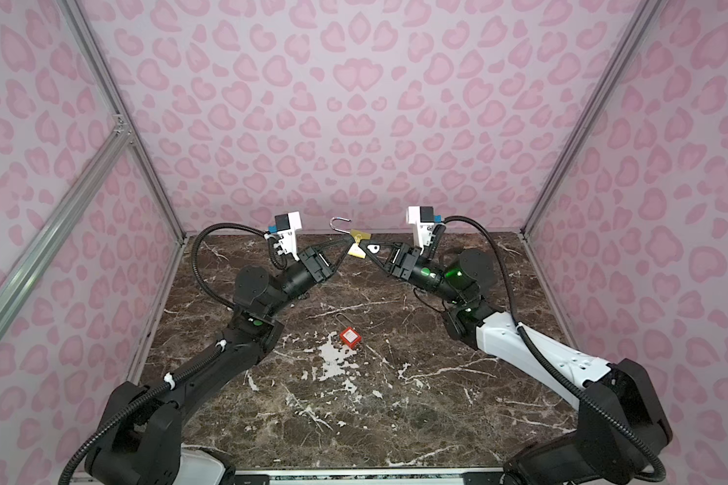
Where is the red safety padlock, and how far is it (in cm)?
(349, 336), 96.0 cm
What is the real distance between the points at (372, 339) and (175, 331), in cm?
53.9
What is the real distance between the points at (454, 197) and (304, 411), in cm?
78.7
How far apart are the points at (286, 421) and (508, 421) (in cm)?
51.4
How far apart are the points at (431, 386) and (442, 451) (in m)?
0.144
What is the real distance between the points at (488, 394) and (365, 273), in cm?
46.5
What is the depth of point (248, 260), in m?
1.158
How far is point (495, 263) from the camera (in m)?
1.144
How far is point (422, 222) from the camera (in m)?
0.659
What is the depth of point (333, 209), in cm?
119.4
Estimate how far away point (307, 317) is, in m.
1.023
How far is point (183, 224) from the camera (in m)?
1.248
